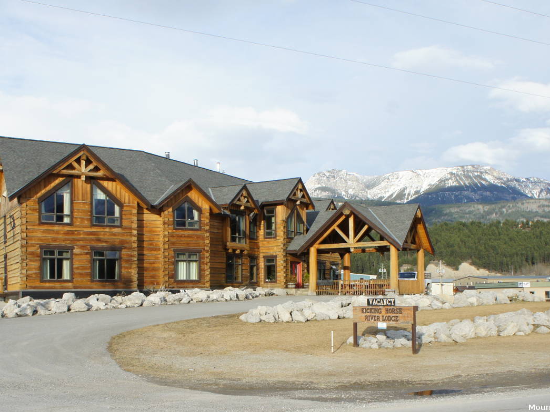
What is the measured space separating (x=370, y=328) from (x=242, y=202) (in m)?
22.7

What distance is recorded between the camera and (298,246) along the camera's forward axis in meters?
45.0

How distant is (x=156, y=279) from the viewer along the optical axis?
38020 millimetres

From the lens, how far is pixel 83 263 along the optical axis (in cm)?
3504

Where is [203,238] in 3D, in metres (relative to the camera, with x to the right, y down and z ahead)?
(-4.56, 2.11, 39.70)

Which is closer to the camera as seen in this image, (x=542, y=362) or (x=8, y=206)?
(x=542, y=362)

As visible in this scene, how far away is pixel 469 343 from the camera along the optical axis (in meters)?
18.0

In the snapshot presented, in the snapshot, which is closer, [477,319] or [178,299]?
[477,319]

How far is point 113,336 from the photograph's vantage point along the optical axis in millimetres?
20206

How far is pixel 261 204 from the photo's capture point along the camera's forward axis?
44832 millimetres

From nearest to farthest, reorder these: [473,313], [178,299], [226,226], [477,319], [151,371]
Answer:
1. [151,371]
2. [477,319]
3. [473,313]
4. [178,299]
5. [226,226]

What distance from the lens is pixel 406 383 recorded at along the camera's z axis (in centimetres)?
1282

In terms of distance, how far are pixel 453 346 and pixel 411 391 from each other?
615 centimetres

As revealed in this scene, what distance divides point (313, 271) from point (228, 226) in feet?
21.3

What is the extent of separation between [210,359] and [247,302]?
16929mm

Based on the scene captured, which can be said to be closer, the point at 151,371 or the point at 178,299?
the point at 151,371

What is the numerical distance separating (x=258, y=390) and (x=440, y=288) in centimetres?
4102

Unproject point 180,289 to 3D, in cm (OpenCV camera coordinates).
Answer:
(-586, 519, 3853)

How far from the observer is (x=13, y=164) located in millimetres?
35289

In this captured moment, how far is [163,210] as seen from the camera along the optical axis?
38421mm

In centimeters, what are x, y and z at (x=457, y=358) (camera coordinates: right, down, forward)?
(460, 386, 1552)

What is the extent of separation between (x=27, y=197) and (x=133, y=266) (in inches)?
281

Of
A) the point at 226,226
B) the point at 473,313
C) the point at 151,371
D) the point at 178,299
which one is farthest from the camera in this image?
the point at 226,226
